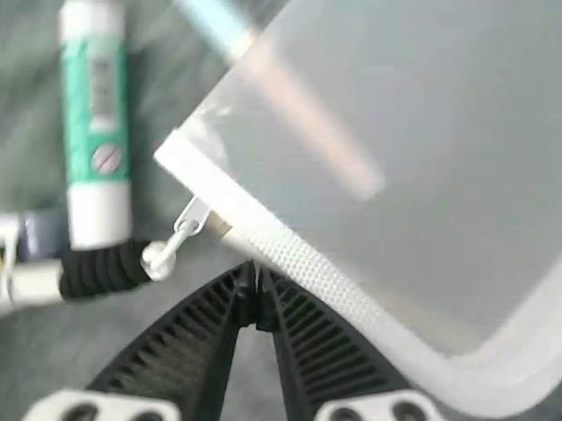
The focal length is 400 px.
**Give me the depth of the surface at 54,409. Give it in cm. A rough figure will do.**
Estimated at 7 centimetres.

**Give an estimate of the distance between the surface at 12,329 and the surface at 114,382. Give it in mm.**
About 117 millimetres.

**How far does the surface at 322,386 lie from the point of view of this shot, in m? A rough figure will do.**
That's 0.08 metres.

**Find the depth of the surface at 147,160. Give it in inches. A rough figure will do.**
It's roughly 6 inches from the lens.

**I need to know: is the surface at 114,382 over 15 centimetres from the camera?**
Nope

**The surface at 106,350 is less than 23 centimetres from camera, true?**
Yep

